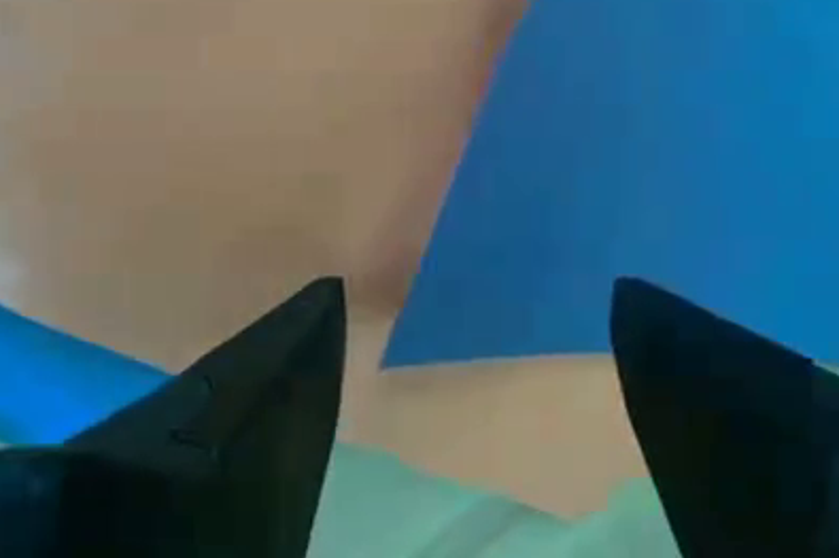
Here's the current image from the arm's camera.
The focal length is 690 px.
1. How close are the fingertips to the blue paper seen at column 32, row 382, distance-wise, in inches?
2.9 in
